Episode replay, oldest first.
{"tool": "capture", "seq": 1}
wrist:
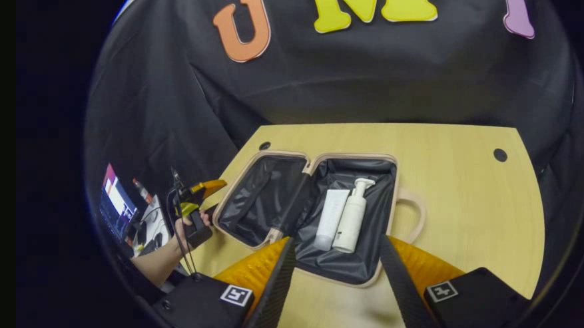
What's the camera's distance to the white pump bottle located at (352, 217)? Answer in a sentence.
I'd estimate 386 millimeters.
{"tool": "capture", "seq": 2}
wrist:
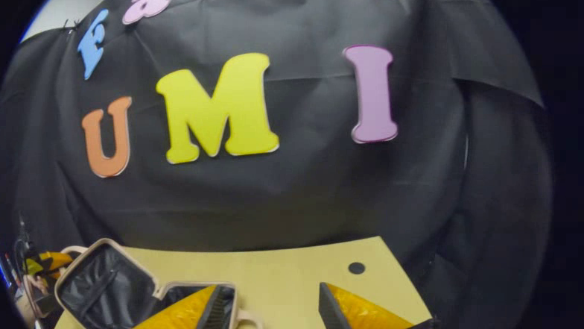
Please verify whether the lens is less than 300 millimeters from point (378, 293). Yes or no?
no
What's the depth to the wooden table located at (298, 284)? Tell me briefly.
Depth: 557 millimeters.
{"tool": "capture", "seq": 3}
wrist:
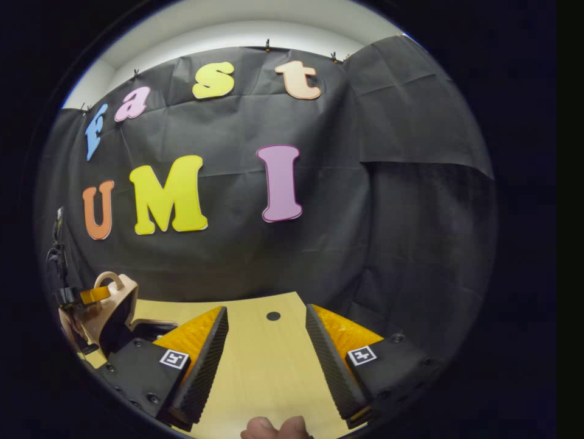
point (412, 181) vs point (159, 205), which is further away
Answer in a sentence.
Point (412, 181) is the farther one.
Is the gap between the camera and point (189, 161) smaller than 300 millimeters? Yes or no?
no
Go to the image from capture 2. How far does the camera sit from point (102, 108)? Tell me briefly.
Roughly 617 millimeters from the viewpoint.
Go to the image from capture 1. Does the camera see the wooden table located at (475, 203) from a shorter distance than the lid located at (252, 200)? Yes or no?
yes
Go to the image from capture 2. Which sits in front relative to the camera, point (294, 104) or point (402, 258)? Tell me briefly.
Point (294, 104).
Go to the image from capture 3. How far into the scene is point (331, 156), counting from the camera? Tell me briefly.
Roughly 787 millimeters from the viewpoint.
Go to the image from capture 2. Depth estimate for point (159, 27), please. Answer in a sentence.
I'd estimate 562 millimeters.
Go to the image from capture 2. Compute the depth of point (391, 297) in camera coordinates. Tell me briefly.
465 millimeters, roughly.
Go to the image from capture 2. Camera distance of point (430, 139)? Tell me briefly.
Roughly 683 millimeters.
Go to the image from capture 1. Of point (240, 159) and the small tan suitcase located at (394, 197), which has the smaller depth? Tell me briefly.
Closer: the small tan suitcase located at (394, 197)
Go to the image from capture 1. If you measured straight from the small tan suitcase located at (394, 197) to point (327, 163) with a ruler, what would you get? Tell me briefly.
About 212 millimeters, straight-line.
